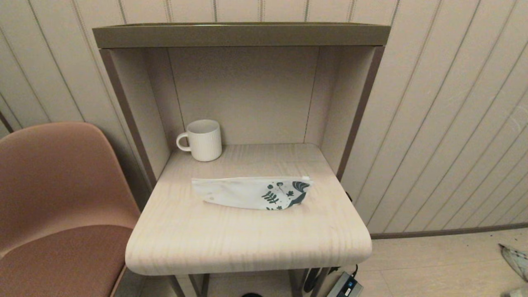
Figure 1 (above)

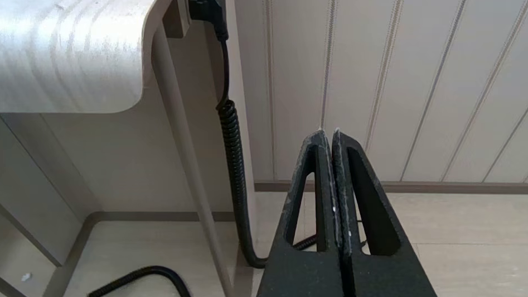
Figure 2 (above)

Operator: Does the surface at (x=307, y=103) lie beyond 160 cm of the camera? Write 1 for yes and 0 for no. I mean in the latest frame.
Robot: 0
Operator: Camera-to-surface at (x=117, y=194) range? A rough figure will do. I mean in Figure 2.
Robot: 104 cm
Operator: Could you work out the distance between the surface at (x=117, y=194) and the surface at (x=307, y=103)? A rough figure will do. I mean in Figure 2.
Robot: 59 cm
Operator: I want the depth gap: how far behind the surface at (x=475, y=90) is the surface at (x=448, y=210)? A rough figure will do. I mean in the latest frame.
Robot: 21 cm
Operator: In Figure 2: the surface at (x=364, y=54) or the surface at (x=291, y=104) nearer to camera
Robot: The surface at (x=364, y=54)
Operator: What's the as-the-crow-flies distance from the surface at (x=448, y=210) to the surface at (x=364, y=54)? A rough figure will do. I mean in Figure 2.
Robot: 56 cm
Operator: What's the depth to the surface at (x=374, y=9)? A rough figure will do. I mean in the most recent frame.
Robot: 67 cm
